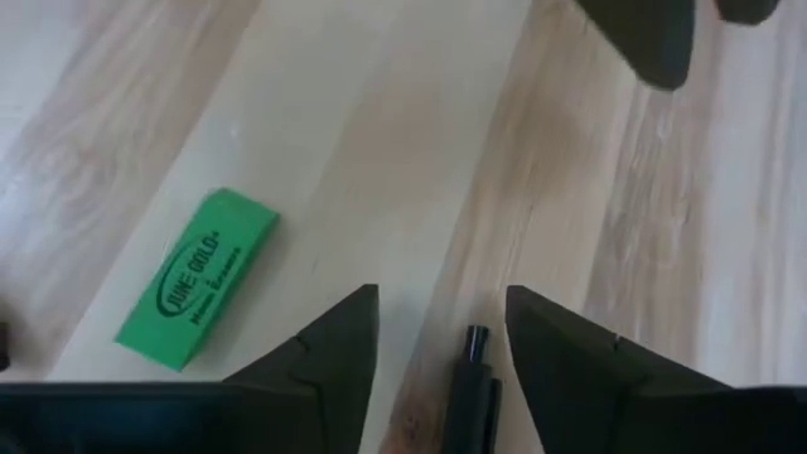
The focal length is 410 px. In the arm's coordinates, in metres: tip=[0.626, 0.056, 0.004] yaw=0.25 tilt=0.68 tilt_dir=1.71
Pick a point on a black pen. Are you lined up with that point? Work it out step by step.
Black pen: pixel (474, 395)
Spot straight below the gripper: (439, 304)
Error right in the image: about 0.008 m
Error up in the image: about -0.025 m
Image right, in the arm's axes = (cos(yaw), sin(yaw)) = (cos(0.25), sin(0.25)) = (0.969, 0.247)
Image up, in the arm's axes = (-sin(yaw), cos(yaw)) = (-0.247, 0.969)
Move = error right * image right + error up * image up = 0.008 * (0.969, 0.247) + (-0.025) * (-0.247, 0.969) = (0.014, -0.022) m
Goal = tip + move = (0.626, 0.056) + (0.014, -0.022) = (0.640, 0.034) m
Distance to move = sqrt(0.014^2 + (-0.022)^2) = 0.026 m
Lined up (within 0.02 m)? 0.026 >= 0.02, so no
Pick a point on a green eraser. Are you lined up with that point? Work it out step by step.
Green eraser: pixel (185, 296)
Spot straight below the gripper: (439, 304)
Error right in the image: about -0.068 m
Error up in the image: about 0.000 m
Image right, in the arm's axes = (cos(yaw), sin(yaw)) = (cos(0.25), sin(0.25)) = (0.969, 0.247)
Image up, in the arm's axes = (-sin(yaw), cos(yaw)) = (-0.247, 0.969)
Move = error right * image right + error up * image up = -0.068 * (0.969, 0.247) + 0.000 * (-0.247, 0.969) = (-0.066, -0.017) m
Goal = tip + move = (0.626, 0.056) + (-0.066, -0.017) = (0.560, 0.039) m
Distance to move = sqrt((-0.066)^2 + (-0.017)^2) = 0.068 m
Lined up (within 0.02 m)? 0.068 >= 0.02, so no
